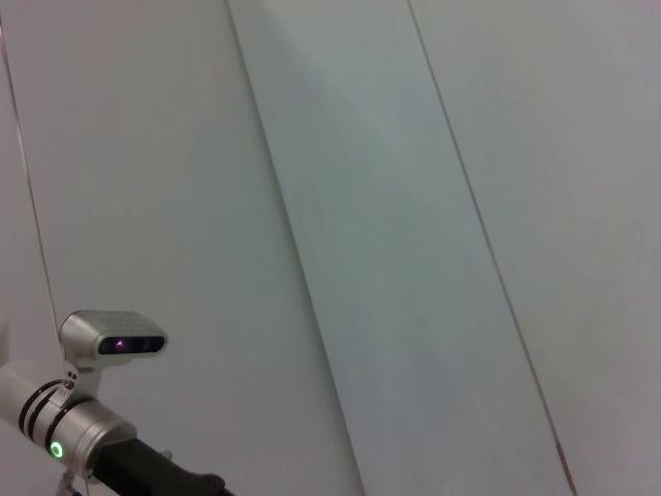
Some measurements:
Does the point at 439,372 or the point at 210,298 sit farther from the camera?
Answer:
The point at 210,298 lies farther out.
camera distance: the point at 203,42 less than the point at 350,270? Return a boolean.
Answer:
False
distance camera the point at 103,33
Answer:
I'd estimate 94.1 cm.
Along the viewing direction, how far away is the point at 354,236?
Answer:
About 85.0 cm from the camera.
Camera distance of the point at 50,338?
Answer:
The depth is 80.2 cm.
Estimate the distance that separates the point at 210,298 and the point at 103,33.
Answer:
~42.6 cm
